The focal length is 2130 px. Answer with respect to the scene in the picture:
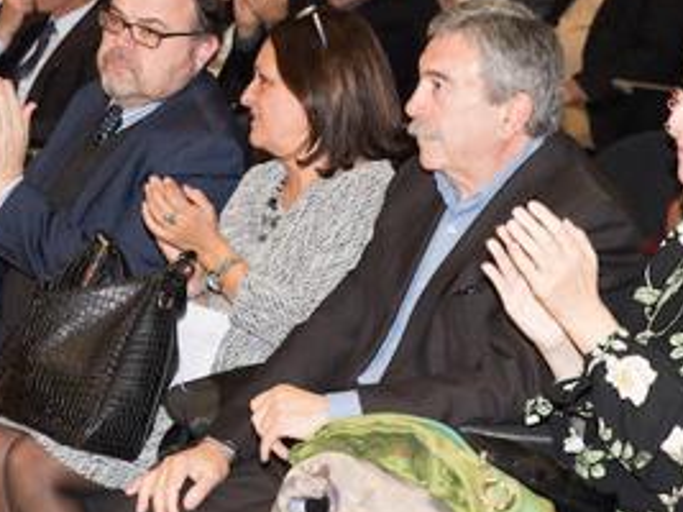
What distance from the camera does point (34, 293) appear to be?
12.9 feet

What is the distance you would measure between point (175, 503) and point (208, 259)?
504 mm

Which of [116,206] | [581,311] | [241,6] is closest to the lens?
[581,311]

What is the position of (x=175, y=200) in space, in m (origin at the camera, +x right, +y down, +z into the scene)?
(-0.30, -0.10, 3.88)

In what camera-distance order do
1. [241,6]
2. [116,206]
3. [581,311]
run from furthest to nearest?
[241,6] → [116,206] → [581,311]

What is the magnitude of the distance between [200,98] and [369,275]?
0.79 metres

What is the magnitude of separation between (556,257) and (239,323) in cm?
99

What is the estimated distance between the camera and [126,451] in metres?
3.65

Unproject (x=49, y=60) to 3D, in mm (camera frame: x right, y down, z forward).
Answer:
(-831, -557, 6067)

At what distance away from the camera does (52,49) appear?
619cm

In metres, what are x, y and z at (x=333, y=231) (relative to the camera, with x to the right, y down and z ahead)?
(-0.01, -0.04, 3.82)

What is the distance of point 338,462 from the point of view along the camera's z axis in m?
3.05

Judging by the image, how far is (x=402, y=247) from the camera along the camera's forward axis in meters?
3.61

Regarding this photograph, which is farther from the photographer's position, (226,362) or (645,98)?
(645,98)

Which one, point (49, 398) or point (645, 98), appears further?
point (645, 98)

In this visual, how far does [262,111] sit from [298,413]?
72cm

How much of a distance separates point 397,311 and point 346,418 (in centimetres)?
45

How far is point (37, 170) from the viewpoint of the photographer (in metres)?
4.50

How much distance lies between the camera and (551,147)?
3.50 meters

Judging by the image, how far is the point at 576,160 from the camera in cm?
347

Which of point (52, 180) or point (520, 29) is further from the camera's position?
point (52, 180)

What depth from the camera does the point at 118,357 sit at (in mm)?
3617

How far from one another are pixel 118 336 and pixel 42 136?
2286 millimetres
